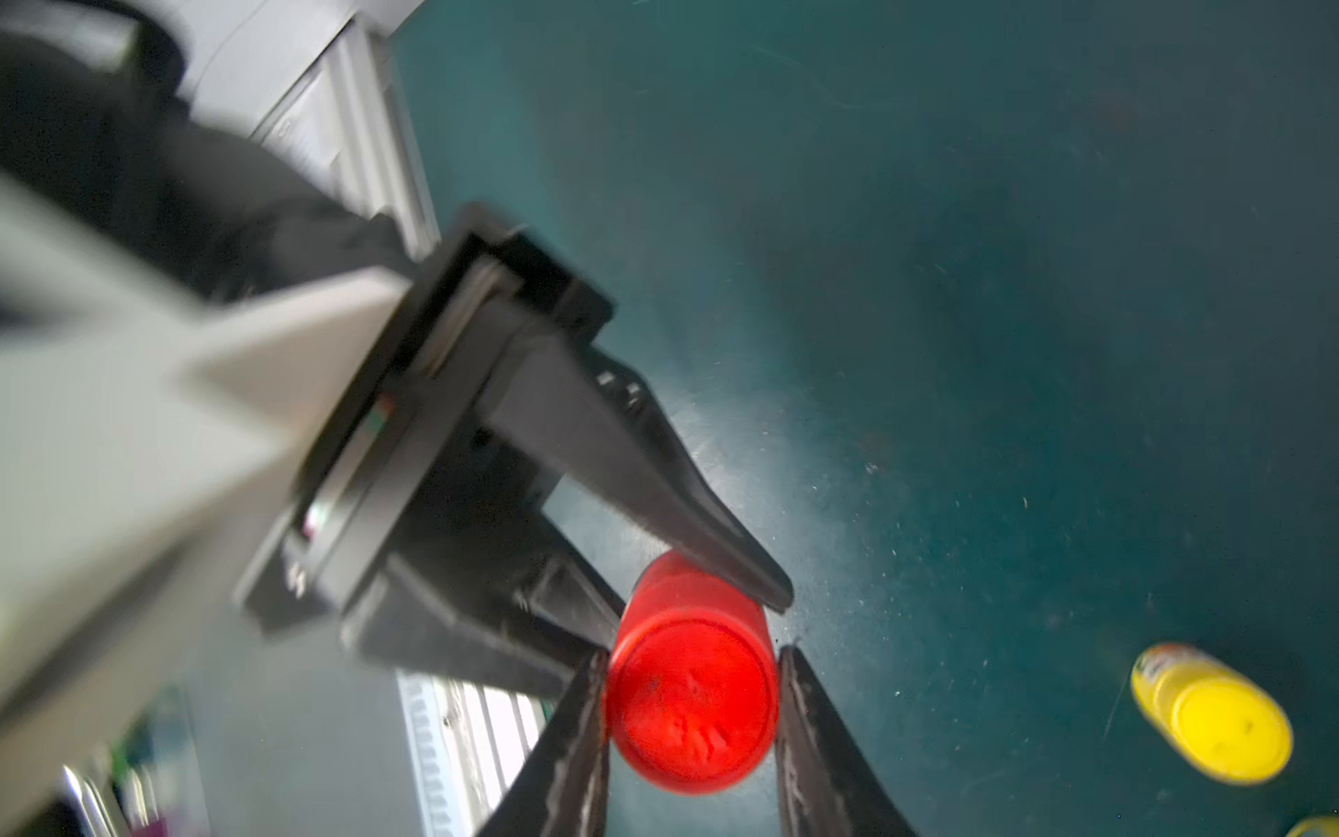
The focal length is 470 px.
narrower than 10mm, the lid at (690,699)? No.
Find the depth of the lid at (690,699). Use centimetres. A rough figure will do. Depth: 9cm.
